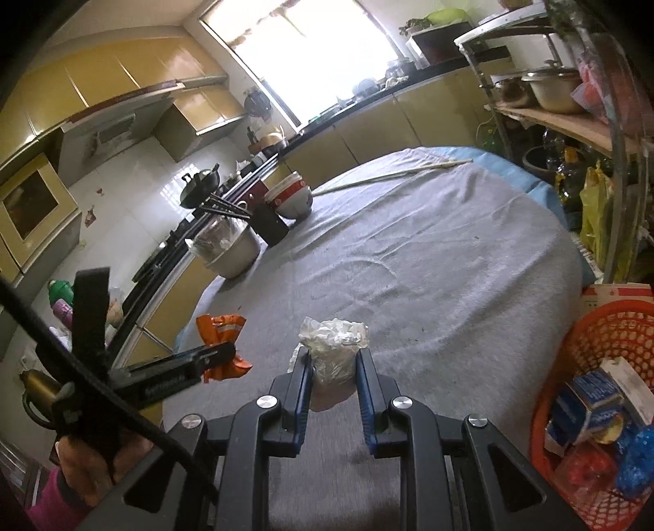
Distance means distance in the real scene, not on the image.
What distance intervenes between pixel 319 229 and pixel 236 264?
252mm

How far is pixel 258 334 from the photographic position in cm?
39.3

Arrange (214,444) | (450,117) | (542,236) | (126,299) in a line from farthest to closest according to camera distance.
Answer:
(450,117)
(126,299)
(542,236)
(214,444)

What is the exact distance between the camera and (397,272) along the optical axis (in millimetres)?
301

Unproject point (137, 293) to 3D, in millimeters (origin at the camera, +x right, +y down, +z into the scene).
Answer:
(-1003, 27, 1022)

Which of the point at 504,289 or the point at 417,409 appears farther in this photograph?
the point at 504,289

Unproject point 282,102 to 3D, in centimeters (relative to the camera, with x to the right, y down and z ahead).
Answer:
(-42.6, -163.8, 174.3)

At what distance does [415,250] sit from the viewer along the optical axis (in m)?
0.310

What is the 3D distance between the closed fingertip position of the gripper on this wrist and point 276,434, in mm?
64

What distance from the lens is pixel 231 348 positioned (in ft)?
0.747

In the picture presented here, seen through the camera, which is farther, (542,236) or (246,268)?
(246,268)

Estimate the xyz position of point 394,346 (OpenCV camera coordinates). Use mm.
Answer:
(61, 56, 233)

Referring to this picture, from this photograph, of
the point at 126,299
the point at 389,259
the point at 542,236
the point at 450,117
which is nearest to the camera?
the point at 542,236

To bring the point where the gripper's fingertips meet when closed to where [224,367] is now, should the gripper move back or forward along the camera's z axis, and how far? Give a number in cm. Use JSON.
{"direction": "forward", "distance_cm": 8.7}

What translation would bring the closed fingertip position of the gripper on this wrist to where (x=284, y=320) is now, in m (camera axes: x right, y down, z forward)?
(-0.071, 0.012, 0.246)

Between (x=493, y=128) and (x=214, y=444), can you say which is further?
(x=493, y=128)

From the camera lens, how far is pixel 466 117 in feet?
3.577

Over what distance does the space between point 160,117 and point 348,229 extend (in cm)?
171.2

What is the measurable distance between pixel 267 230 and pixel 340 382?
22.86 inches

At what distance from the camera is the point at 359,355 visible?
114 millimetres

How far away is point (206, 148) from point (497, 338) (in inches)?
89.89

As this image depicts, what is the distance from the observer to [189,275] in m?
0.812

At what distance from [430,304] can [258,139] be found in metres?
2.212

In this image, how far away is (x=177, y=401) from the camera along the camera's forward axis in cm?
39.9

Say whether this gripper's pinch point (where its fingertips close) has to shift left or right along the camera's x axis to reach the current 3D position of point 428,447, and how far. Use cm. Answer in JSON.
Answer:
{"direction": "right", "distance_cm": 2.5}

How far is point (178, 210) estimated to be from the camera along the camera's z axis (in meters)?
1.400

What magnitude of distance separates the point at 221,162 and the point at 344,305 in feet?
6.880
